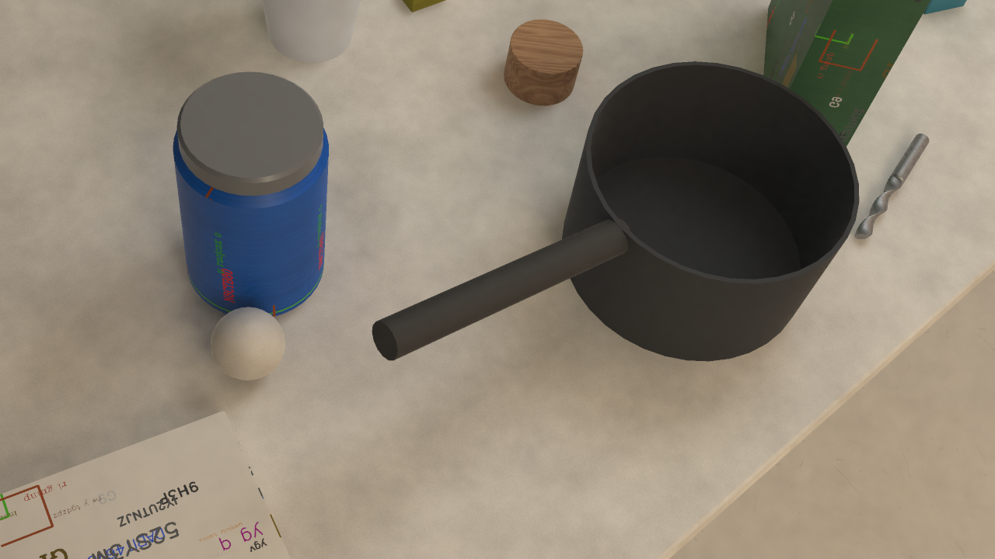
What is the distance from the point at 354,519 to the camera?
0.72 meters

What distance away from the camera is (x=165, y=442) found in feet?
2.33

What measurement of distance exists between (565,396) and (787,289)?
148mm

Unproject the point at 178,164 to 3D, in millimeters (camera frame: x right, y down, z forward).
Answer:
(-172, -62, 691)

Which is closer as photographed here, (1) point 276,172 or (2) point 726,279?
(1) point 276,172

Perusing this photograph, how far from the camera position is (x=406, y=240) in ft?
2.73

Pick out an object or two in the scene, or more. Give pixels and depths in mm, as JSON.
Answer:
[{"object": "ball", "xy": [247, 343], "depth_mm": 728}]

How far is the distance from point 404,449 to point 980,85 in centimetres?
54.5

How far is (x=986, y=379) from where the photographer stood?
6.486ft

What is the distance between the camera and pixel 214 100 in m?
0.69

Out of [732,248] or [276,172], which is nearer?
[276,172]

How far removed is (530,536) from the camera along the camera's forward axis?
0.73 meters

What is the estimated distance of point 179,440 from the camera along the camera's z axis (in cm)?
71.3

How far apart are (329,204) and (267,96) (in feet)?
0.48

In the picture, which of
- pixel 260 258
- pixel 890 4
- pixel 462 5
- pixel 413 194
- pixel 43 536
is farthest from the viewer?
pixel 462 5

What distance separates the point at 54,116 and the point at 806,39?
1.632 feet

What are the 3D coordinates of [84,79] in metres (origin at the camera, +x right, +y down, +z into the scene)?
(-0.280, -0.136, 0.867)

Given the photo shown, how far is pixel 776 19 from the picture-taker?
95.5cm
